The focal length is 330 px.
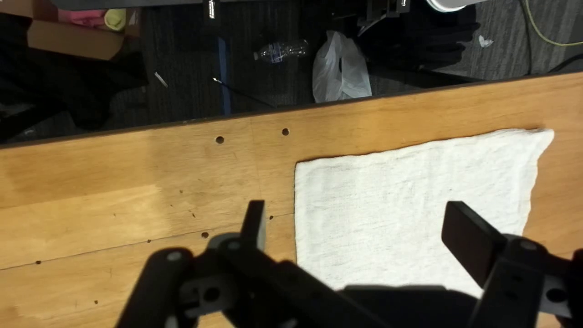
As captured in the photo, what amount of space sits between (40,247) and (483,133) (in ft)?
1.979

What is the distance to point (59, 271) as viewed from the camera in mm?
416

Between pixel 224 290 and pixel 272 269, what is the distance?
2.9 cm

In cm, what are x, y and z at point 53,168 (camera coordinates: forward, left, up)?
(37.2, 26.6, -0.3)

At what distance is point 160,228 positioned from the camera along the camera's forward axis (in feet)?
1.396

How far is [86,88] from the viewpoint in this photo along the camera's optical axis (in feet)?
3.426

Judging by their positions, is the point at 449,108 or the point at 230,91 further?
the point at 230,91

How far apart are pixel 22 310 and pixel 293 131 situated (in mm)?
410

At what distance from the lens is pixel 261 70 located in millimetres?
1257

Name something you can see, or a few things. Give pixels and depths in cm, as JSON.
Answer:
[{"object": "white towel", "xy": [391, 196], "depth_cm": 48.8}]

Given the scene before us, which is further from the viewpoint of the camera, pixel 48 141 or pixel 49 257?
pixel 49 257

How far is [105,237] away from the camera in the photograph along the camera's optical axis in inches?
16.28

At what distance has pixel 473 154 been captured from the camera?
1.621 feet

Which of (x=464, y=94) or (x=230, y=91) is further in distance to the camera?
(x=230, y=91)

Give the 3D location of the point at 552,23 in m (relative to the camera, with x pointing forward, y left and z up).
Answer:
(1.462, -1.134, 0.620)

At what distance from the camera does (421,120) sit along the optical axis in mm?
455

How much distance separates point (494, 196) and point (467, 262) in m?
0.466

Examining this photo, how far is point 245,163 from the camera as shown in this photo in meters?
0.421
